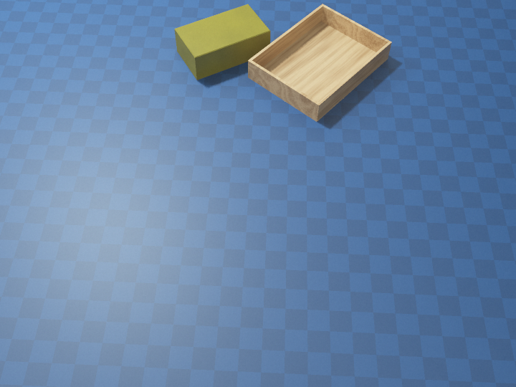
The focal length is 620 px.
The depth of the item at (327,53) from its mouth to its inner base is 0.022 m.
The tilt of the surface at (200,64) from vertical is 0 deg.
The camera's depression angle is 55 deg.
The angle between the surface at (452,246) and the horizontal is 0 deg.
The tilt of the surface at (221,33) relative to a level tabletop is 0 deg.
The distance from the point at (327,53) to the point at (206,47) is 0.141 m.
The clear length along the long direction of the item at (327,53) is 0.123 m.
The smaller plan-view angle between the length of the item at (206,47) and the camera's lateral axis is 29 deg.
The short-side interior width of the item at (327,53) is 0.091 m.
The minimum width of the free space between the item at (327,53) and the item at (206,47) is 0.007 m.
